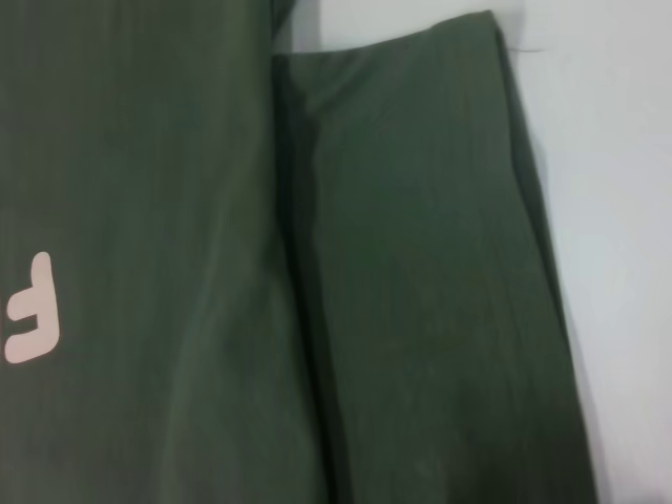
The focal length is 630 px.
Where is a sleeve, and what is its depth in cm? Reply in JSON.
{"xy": [420, 264], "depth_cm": 21.6}
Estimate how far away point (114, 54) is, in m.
0.290
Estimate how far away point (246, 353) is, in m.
0.236
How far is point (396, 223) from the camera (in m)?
0.221
